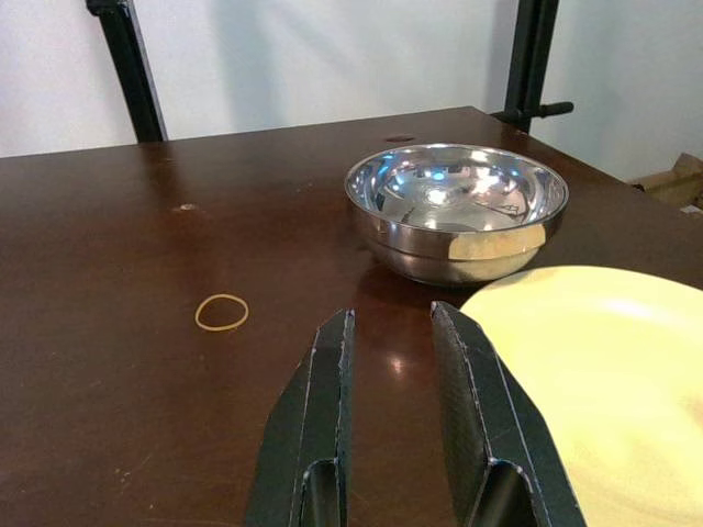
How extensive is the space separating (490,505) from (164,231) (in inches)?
18.38

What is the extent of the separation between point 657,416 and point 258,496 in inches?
10.18

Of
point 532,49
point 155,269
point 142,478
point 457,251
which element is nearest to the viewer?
point 142,478

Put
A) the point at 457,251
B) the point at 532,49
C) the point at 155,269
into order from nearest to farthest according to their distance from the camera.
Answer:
the point at 457,251
the point at 155,269
the point at 532,49

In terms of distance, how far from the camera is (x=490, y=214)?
0.384 meters

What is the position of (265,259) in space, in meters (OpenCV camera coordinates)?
(-0.082, 0.000, 0.412)

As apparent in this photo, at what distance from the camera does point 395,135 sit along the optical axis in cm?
70.9

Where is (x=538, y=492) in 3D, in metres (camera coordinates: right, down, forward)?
(0.026, 0.033, 0.063)

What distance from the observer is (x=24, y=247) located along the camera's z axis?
0.452 meters

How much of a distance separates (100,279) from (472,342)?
396 millimetres

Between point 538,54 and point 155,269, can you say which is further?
point 538,54

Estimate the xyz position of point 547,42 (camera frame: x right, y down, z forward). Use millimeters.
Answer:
(408, -461, 954)

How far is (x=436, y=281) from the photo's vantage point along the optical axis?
0.327m

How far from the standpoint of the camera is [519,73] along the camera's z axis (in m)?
1.002

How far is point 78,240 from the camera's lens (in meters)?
0.460

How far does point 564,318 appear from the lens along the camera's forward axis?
12.11 inches

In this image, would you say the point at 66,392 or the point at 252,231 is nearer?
the point at 66,392

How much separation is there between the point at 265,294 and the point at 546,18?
91.6 centimetres

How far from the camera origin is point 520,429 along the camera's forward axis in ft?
0.231

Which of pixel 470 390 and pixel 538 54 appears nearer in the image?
pixel 470 390

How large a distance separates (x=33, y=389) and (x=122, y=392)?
0.060m

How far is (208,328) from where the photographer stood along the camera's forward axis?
332 mm

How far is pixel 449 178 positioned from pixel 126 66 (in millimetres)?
732
